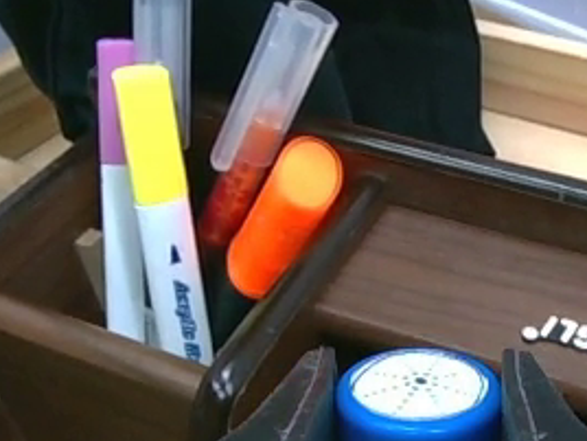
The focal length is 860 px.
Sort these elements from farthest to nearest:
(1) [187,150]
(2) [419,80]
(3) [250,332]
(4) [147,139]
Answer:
(2) [419,80] → (1) [187,150] → (4) [147,139] → (3) [250,332]

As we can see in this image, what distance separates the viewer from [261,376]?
0.172 m

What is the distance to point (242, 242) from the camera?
21.1 centimetres

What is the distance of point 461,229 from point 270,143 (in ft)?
0.160

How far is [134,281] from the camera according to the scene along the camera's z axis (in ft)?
0.750

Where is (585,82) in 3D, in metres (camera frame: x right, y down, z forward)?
(0.154, -0.074, 0.440)

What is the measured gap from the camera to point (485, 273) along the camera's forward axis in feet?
0.619

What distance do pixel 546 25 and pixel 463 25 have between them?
0.178m

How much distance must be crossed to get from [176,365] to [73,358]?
0.082 feet

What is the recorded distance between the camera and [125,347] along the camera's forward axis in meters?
0.186

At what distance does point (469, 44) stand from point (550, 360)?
1.047ft

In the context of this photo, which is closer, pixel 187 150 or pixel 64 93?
pixel 187 150

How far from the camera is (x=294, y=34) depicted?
0.195 meters

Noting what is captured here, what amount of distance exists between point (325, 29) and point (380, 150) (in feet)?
0.101

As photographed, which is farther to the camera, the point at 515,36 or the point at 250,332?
the point at 515,36

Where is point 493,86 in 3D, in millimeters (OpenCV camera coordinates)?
(112, -75, 475)

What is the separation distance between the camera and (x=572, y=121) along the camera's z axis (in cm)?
45.7

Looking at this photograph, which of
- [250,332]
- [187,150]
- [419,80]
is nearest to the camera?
[250,332]

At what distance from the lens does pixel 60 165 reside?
23.0cm

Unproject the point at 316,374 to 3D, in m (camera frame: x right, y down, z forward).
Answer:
(0.004, 0.024, 0.133)

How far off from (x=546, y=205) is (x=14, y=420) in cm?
13.7

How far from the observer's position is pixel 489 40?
463 millimetres

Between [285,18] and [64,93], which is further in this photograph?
[64,93]
